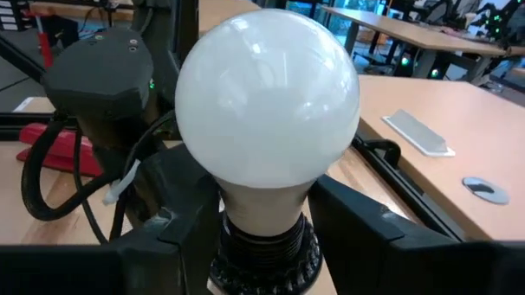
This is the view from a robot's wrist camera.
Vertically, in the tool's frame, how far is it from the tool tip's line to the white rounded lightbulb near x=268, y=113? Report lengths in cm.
up by 3.6 centimeters
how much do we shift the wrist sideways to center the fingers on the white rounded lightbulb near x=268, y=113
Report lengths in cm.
left by 0.5 centimeters
